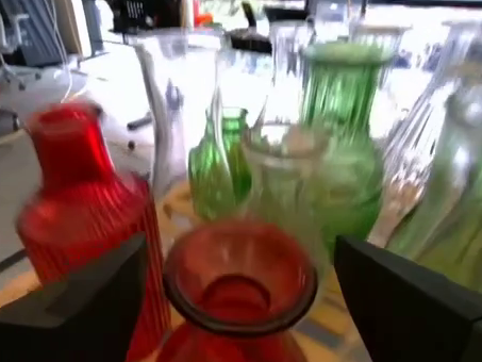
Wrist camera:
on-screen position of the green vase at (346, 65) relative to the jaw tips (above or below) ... Above
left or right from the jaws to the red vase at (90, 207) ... Left
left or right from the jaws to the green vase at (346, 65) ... Right
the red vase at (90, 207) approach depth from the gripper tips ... 3.0 cm
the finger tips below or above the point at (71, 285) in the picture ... Above
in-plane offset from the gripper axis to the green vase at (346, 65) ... Right 5.7 cm, up 5.4 cm
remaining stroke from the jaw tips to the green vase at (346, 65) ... 8.1 cm
